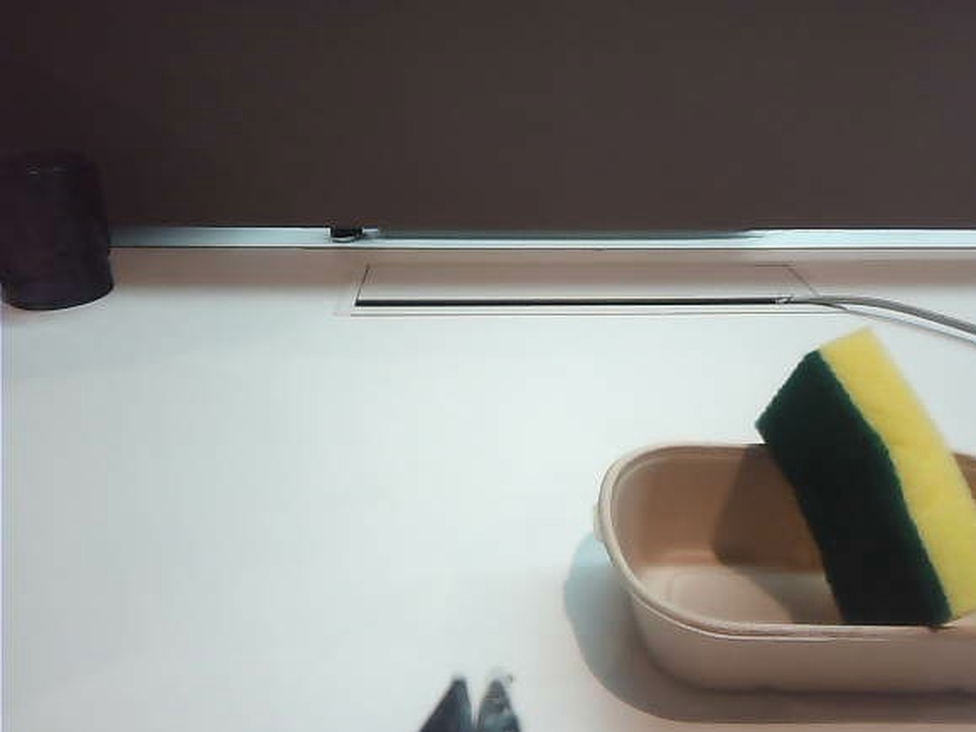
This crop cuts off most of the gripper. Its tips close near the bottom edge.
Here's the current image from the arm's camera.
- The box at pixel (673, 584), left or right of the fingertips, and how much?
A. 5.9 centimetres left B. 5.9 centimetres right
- B.
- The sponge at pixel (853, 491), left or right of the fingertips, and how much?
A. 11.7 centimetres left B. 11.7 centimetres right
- B.
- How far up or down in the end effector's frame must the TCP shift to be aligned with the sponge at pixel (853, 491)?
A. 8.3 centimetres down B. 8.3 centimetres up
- A.
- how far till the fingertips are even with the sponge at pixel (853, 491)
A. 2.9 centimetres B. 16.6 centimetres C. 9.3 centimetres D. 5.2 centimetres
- B.
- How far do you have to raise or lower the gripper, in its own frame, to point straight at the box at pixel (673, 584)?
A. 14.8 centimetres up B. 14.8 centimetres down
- B.
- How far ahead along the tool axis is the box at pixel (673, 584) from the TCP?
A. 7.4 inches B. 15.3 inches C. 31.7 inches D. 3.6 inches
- A.
